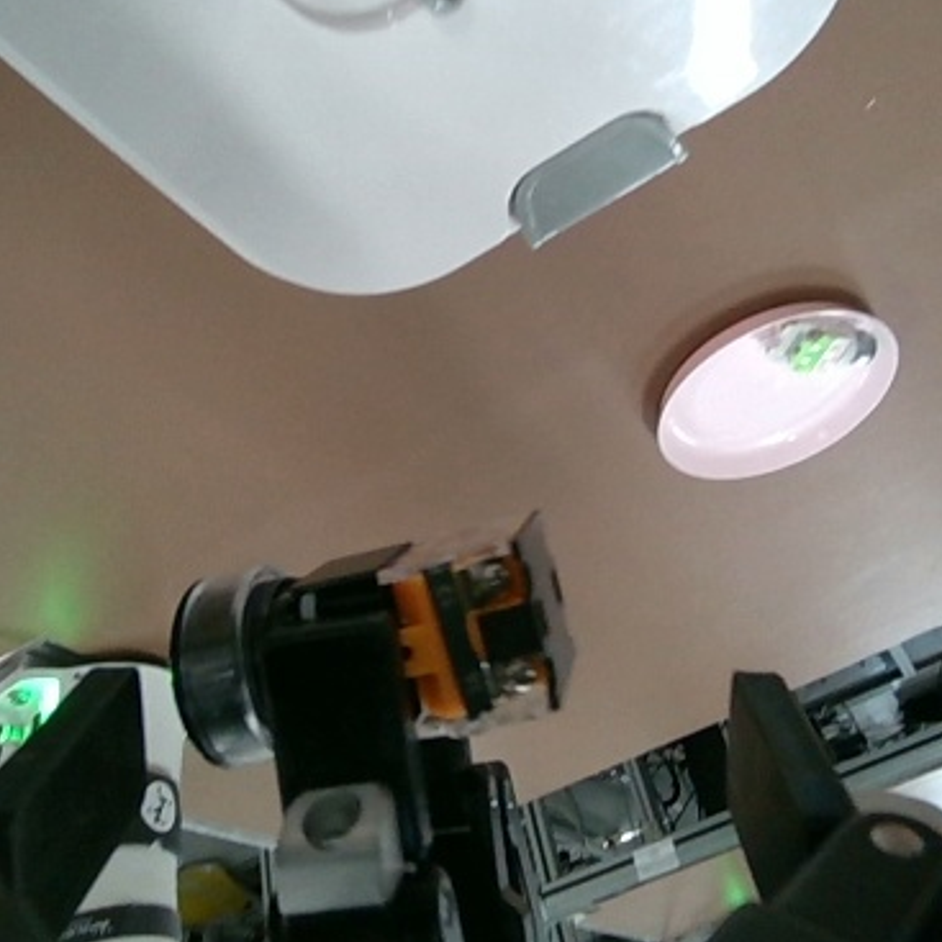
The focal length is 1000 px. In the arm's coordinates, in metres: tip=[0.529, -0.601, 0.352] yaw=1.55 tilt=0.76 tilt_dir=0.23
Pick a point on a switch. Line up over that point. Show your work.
Switch: at (453, 653)
Spot straight below the gripper: (298, 80)
Offset right in the image ≈ 0.008 m
Offset up in the image ≈ -0.035 m
Image right, in the arm's axes = (cos(yaw), sin(yaw)) = (cos(1.55), sin(1.55)) = (0.021, 1.000)
Image up, in the arm's axes = (-sin(yaw), cos(yaw)) = (-1.000, 0.021)
Move = offset right × image right + offset up × image up = 0.008 × (0.021, 1.000) + (-0.035) × (-1.000, 0.021) = (0.035, 0.007) m
New position = tip + move = (0.529, -0.601) + (0.035, 0.007) = (0.564, -0.594) m
Length of the move = √(0.035² + 0.007²) = 0.036 m
Lined up before moving (within 0.02 m)? 0.036 ≥ 0.02, so no
